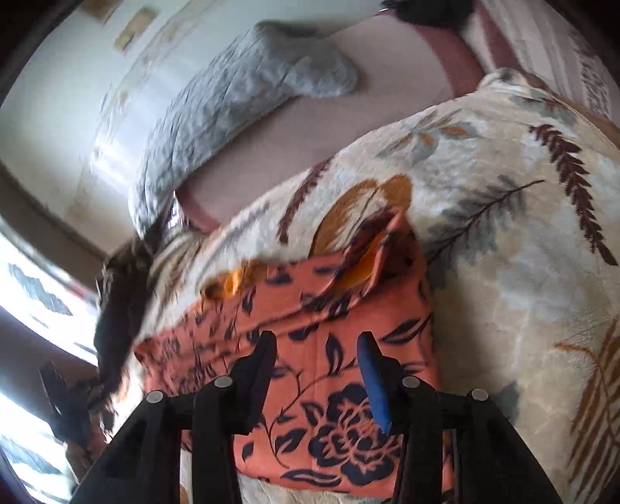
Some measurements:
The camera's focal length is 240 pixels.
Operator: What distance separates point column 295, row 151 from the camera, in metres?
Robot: 0.42 m from the camera.
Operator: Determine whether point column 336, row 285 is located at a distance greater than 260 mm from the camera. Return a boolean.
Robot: false
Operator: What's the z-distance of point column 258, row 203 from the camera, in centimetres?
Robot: Around 47 cm.
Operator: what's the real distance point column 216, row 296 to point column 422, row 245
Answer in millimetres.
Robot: Best guess: 294 mm.
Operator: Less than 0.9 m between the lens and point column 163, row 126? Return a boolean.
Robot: true
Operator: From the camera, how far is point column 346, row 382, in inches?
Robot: About 6 in.
